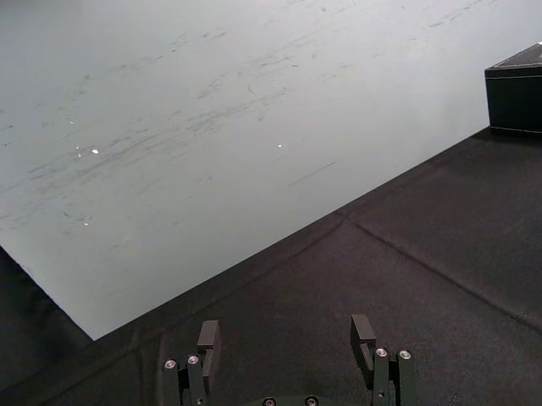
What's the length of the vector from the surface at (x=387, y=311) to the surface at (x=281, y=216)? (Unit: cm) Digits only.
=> 38.1
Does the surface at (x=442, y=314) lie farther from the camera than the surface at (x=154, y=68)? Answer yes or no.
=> no
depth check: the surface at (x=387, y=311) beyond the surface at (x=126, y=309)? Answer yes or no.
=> no
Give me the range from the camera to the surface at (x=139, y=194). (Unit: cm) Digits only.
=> 63.0
